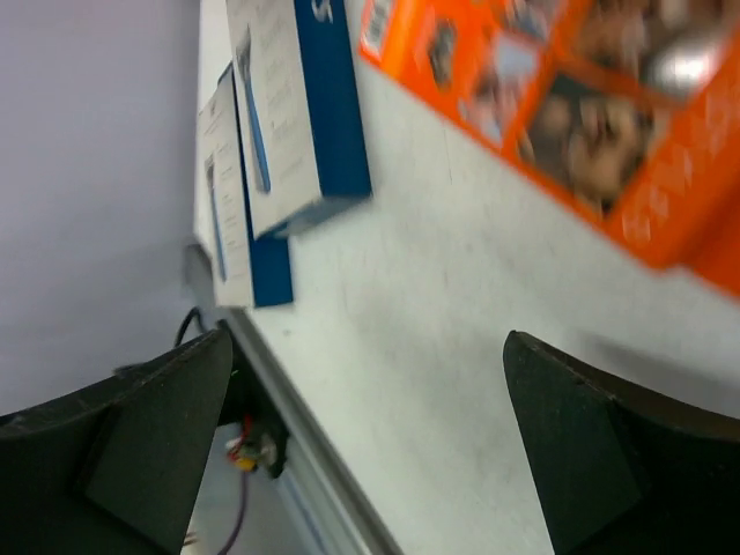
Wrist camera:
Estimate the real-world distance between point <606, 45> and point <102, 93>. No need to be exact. That's roughly 60 cm.
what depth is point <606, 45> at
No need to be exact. Looks like 12 cm.
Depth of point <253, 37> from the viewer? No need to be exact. 30 cm from the camera.
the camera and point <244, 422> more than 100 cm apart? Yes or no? no
